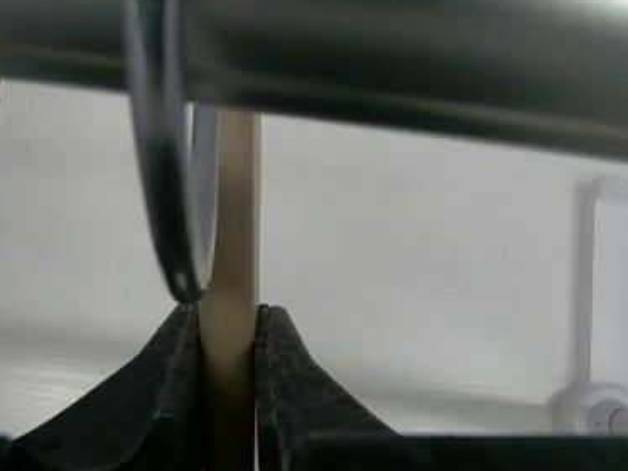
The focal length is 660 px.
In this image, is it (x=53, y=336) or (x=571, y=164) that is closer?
(x=53, y=336)

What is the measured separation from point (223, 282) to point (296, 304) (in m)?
0.376

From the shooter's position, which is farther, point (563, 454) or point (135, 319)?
point (135, 319)

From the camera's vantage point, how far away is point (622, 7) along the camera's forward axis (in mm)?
56

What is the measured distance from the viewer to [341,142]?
0.526 meters

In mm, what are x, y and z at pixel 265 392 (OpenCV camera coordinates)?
(-7, 22, 93)

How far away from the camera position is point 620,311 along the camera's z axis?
1.642 feet

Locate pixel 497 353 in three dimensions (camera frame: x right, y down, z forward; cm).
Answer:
(13.4, 8.7, 49.8)

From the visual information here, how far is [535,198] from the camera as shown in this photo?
1.748ft

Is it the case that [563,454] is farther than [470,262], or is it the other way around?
[470,262]

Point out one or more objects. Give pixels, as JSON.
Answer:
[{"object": "wooden hanger", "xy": [237, 201]}]

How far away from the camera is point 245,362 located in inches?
4.66

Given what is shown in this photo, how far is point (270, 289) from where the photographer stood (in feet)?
1.606

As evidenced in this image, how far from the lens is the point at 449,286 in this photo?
1.662ft

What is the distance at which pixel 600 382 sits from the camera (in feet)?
1.584

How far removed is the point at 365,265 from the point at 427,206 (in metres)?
0.069

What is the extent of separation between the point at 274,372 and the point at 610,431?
41.9 cm

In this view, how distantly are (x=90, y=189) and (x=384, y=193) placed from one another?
226mm
